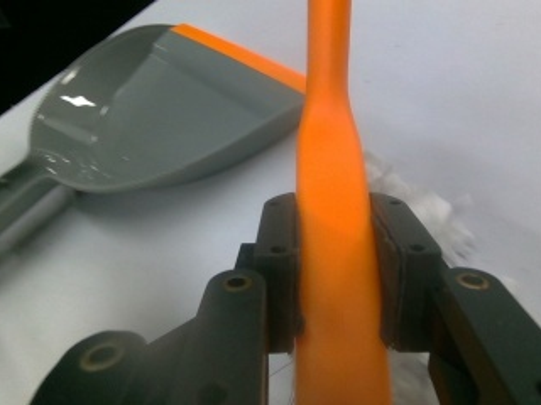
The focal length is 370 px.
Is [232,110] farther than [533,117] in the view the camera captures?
Yes

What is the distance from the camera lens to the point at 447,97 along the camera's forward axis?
0.192 m

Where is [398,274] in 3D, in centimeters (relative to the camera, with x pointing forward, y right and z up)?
(7.3, 2.6, -1.5)

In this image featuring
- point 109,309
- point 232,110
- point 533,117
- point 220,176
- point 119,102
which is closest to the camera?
point 533,117

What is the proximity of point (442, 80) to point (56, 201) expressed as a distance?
0.829ft

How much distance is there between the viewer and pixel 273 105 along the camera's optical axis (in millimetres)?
224

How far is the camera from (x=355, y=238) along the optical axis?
0.285 ft

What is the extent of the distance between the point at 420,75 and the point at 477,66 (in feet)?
0.101

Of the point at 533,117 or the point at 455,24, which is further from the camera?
the point at 455,24

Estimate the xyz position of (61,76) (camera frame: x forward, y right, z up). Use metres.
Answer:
(0.274, -0.149, 0.091)

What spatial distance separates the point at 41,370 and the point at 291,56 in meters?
0.233

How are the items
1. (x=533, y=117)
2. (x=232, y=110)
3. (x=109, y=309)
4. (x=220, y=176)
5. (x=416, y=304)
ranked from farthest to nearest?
(x=232, y=110) > (x=220, y=176) > (x=109, y=309) > (x=533, y=117) > (x=416, y=304)

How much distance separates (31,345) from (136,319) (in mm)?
61

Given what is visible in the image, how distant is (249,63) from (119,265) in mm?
156

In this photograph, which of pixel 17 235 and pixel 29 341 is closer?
pixel 29 341

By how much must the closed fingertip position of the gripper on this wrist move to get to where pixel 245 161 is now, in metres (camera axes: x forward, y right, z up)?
(0.105, -0.031, 0.030)

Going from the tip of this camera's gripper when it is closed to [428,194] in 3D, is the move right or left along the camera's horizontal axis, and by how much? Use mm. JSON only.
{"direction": "right", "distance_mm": 56}

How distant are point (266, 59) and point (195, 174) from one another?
0.108 m

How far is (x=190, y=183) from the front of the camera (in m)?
0.222

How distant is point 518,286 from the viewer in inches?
5.28

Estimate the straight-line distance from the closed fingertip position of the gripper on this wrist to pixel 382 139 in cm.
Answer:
10.0

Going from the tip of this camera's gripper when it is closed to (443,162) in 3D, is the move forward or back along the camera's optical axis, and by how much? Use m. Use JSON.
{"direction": "forward", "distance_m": 0.061}

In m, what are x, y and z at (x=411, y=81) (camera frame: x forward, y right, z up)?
(0.206, 0.082, 0.070)

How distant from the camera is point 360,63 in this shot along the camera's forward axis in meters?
0.228

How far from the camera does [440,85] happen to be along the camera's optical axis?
0.198m

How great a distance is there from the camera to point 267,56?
26.3 centimetres

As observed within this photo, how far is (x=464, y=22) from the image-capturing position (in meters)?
0.217
